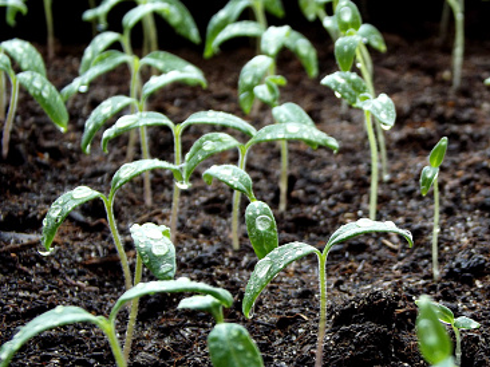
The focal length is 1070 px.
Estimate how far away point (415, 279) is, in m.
0.324
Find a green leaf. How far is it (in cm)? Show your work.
Location: (170, 289)
Edges: (118, 298), (225, 289)
Size in pixels = sqrt((225 - 118)^2 + (298 - 289)^2) = 107 px
True size ≈ 2.3 cm
Distance from the camera = focal length * true size / size in pixels = 1070 * 2.3 / 107 = 23.0 cm
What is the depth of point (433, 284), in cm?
31.9
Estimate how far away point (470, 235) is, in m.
0.345
